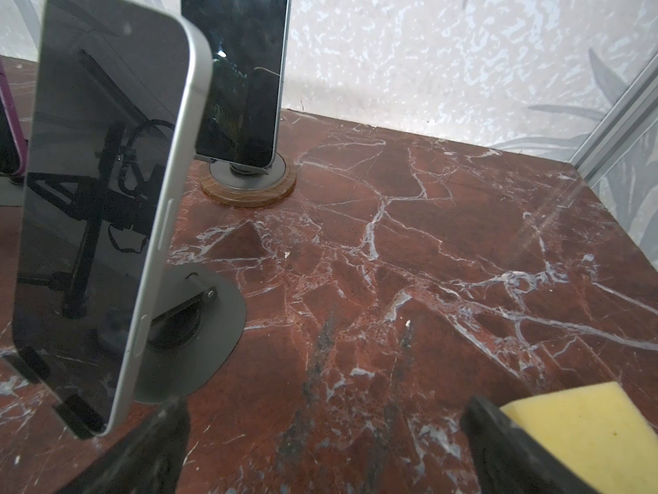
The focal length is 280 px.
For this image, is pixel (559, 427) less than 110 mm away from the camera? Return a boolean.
False
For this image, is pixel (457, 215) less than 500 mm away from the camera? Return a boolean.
True
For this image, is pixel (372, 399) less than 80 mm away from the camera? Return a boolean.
False
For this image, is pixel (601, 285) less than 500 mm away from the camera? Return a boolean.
True
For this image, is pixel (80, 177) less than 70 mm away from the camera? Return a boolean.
False
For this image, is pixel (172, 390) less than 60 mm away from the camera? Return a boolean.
False
